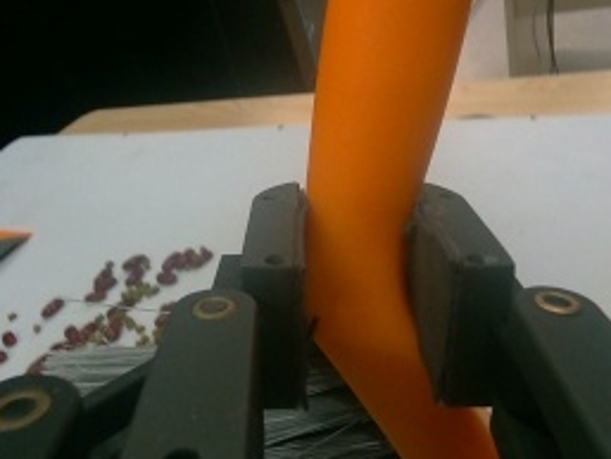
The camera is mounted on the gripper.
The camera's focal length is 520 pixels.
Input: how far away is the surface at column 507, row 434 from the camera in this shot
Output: approximately 72 mm
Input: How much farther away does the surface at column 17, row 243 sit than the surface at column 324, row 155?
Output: approximately 329 mm
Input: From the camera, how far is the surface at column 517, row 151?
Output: approximately 317 mm
